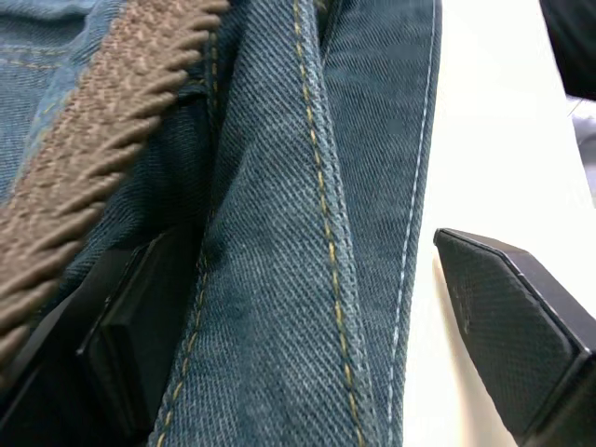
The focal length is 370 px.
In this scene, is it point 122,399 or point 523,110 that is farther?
point 523,110

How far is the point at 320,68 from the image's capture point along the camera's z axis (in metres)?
0.071

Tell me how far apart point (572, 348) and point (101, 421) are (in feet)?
0.246

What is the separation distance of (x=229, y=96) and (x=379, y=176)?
0.161 ft

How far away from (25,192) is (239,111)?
40 mm

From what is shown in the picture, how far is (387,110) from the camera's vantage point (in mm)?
118

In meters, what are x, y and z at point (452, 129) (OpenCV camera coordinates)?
(0.058, -0.034, 0.136)

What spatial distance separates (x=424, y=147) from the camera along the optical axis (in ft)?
0.371

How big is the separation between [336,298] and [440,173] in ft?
0.261

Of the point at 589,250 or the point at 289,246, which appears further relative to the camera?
the point at 589,250

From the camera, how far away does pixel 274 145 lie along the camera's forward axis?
0.073 meters

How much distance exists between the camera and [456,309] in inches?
3.48

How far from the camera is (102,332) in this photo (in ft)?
0.186

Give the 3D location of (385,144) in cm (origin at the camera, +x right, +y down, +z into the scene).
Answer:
(2.7, -2.3, 11.2)

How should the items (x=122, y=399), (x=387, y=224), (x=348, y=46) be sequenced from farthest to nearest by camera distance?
(x=348, y=46), (x=387, y=224), (x=122, y=399)

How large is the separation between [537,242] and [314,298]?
0.295 feet

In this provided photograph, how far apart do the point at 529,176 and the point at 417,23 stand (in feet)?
0.228

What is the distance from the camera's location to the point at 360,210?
100mm

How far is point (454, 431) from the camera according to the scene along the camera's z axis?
88 mm

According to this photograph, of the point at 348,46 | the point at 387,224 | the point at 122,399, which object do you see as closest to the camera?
the point at 122,399

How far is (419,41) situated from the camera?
0.437ft

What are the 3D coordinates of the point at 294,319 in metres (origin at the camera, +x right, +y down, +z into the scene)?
(0.000, 0.017, 0.065)

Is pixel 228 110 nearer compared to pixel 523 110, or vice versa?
pixel 228 110
